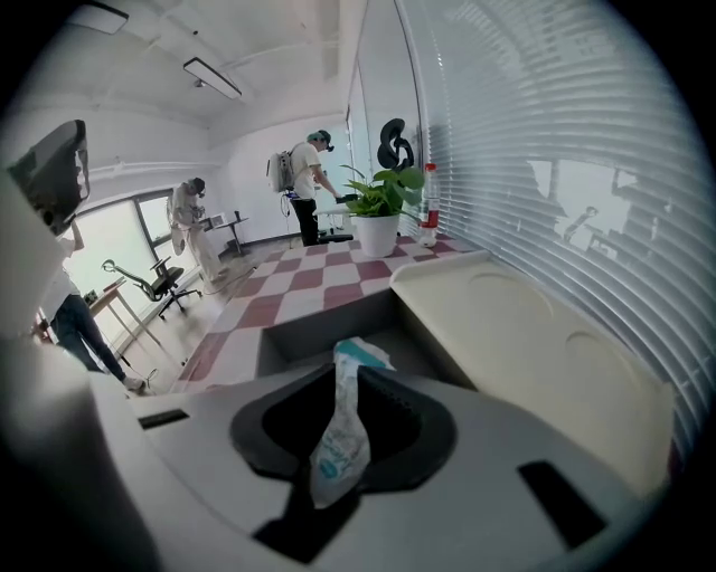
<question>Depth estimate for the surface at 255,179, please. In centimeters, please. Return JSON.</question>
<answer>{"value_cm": 299.7}</answer>
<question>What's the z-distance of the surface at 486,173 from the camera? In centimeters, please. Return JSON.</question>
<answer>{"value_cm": 34.1}</answer>
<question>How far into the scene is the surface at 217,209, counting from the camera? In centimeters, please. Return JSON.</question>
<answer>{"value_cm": 316.8}</answer>
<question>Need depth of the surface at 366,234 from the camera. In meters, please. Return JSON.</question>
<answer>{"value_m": 0.372}</answer>
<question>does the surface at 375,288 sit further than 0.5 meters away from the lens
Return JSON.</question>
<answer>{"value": false}</answer>
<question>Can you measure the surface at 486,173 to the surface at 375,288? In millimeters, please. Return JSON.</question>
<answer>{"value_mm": 459}</answer>
